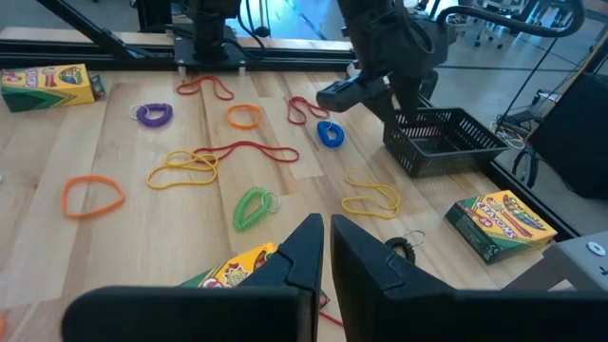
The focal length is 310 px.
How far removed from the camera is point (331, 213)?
358 mm

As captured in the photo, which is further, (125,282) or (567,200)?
(567,200)

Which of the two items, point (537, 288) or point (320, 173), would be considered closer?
point (537, 288)

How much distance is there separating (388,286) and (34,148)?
1.483ft

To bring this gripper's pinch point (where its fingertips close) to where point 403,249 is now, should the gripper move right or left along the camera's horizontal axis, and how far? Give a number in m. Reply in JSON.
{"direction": "right", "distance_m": 0.098}

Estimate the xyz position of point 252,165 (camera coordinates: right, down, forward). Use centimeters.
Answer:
(-6.5, -1.1, 39.8)

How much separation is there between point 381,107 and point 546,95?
3.056m

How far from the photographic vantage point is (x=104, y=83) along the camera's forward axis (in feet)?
1.606

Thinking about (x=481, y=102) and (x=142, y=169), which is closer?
(x=142, y=169)

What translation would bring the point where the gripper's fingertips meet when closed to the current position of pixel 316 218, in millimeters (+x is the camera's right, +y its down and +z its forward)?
(-6, -4, -8)

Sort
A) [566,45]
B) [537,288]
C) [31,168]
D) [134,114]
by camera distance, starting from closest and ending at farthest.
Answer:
1. [537,288]
2. [31,168]
3. [134,114]
4. [566,45]

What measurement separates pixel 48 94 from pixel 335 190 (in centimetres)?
40.5

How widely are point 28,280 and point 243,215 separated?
187 millimetres

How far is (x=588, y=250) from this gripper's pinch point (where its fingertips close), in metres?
0.178

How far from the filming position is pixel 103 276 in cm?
26.2

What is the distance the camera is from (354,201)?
37.7 centimetres

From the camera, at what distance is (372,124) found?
1.707 ft

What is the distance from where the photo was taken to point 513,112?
257.0 centimetres

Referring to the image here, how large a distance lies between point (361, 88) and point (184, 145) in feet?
0.779

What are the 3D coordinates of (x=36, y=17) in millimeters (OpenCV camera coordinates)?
(-1908, -1123, 2190)

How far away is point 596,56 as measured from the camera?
1.878 meters

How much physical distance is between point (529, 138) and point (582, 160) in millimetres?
376

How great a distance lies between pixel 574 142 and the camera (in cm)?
189.5

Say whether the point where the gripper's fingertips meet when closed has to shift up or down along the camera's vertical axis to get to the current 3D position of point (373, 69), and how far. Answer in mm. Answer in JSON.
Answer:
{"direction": "up", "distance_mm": 136}

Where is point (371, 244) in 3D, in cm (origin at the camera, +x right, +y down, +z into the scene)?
(1.8, 1.8, 8.0)

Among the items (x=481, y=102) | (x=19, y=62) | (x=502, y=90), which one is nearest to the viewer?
(x=19, y=62)

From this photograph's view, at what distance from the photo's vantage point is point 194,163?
0.384m
